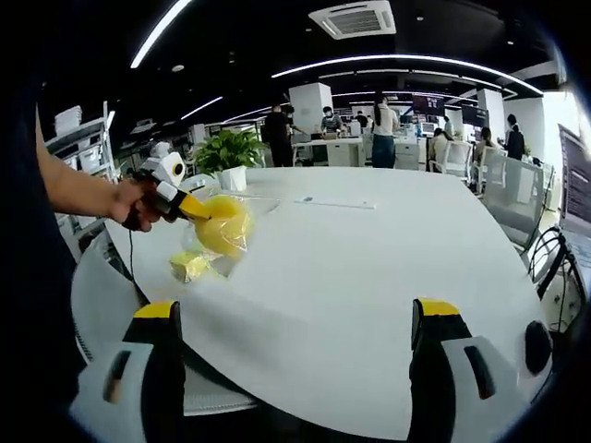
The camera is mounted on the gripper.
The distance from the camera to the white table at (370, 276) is 0.326 m.
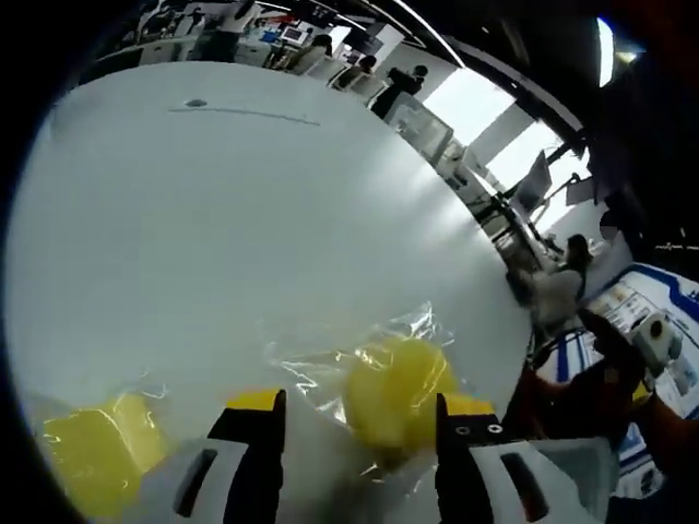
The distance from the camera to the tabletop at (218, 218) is 0.151 m.
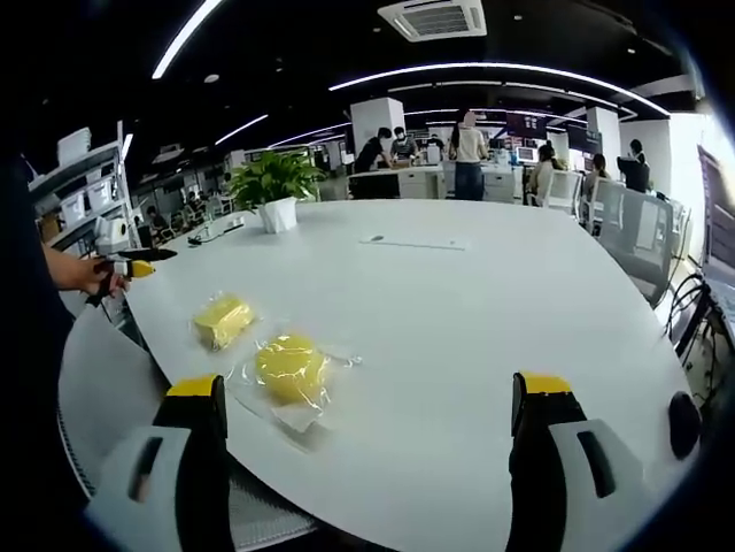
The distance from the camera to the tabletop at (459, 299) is 0.379 m.
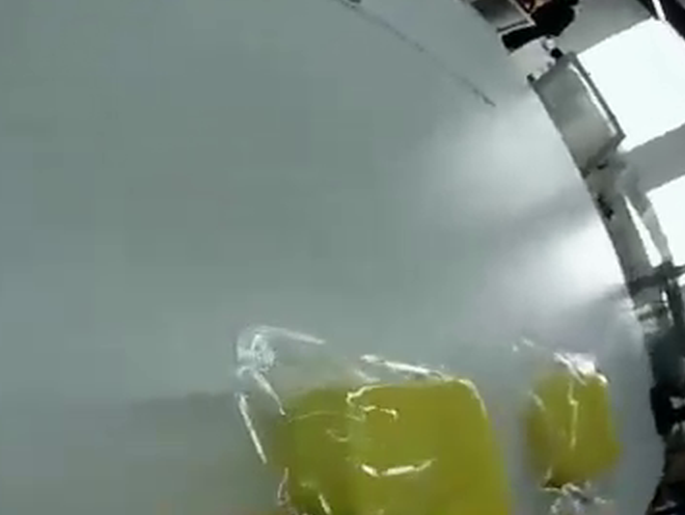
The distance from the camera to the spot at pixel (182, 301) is 0.120 m.
